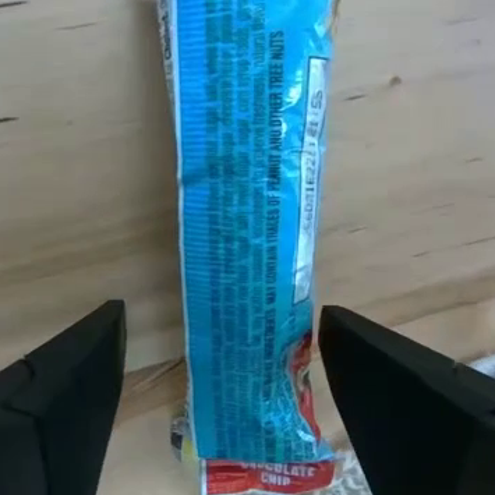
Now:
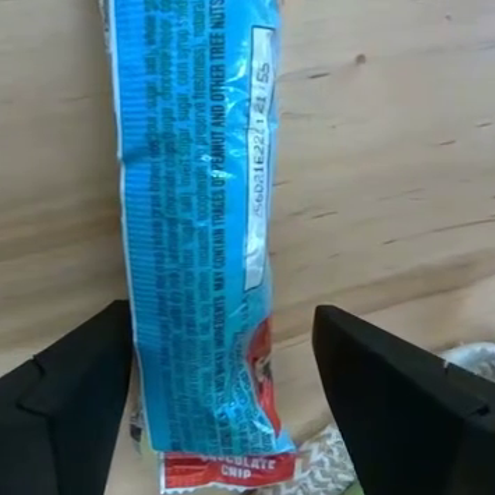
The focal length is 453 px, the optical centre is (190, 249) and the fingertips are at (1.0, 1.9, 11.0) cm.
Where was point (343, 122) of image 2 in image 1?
[377, 141]
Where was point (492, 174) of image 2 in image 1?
out of view
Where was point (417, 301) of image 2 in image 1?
[447, 313]
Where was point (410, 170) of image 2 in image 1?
[440, 187]
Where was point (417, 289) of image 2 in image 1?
[447, 300]
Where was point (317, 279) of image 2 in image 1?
[351, 291]
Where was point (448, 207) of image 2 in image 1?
[476, 221]
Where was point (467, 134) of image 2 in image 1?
out of view
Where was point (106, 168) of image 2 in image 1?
[154, 187]
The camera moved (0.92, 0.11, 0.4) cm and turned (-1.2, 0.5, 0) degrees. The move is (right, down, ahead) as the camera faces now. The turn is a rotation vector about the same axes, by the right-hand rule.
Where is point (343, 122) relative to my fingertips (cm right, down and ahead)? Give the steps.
In image 1: (377, 141)
Lens distortion: small
Without the rotation = (377, 141) rotated by (1.2, -0.5, 0) degrees = (373, 131)
Shift in x = 373 - 343 = 30 px
Pixels from centre = 373 - 190 = 183 px
Depth = (focal length × move right - pixels from centre × move ahead) / shift = (453 × 0.92 - 183 × 0.4) / 30 = (416.76 - 73.2) / 30 = 343.56 / 30 = 11.5 cm
Right of the camera = (x - centre x) × depth / focal length = (343 - 190) × 11.5 / 453 = 3.9 cm
Down from the camera = (y - centre y) × depth / focal length = (122 - 249) × 11.5 / 453 = -3.2 cm
Offset = (right, down, depth) - fingertips = (3.9, -3.2, 11.5) - (1.0, 1.9, 11.0) = (2.9, -5.1, 0.5) cm
Is that point where the fingertips would close? no
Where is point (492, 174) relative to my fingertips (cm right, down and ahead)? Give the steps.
In image 1: out of view, so can't triangulate
Depth ≈ 12.6 cm
Right of the camera = (x - centre x) × depth / focal length = (492 - 190) × 12.6 / 453 = 8.4 cm
Down from the camera = (y - centre y) × depth / focal length = (174 - 249) × 12.6 / 453 = -2.1 cm
Offset = (right, down, depth) - fingertips = (8.4, -2.1, 12.6) - (1.0, 1.9, 11.0) = (7.4, -4.0, 1.6) cm
Is that point where the fingertips would close? no
